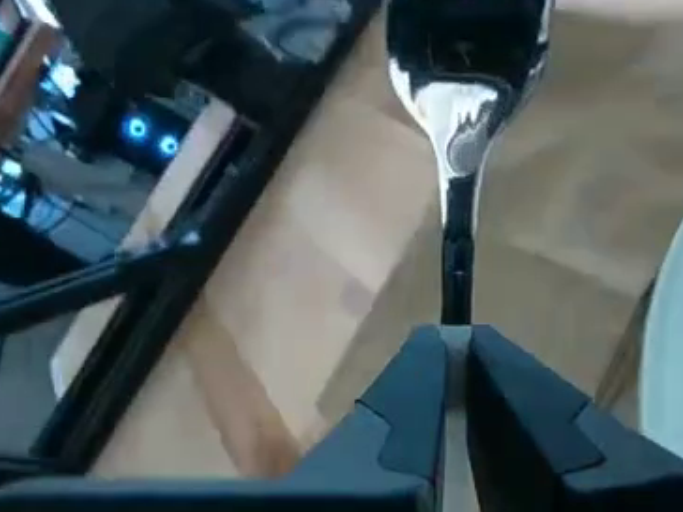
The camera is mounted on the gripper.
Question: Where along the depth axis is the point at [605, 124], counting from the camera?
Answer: 27.2 centimeters

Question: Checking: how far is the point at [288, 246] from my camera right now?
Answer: 43.0 centimeters

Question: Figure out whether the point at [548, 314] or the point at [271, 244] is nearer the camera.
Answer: the point at [548, 314]

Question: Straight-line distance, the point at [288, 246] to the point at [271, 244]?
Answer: 2.2 centimeters

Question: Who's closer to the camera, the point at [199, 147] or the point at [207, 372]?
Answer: the point at [207, 372]

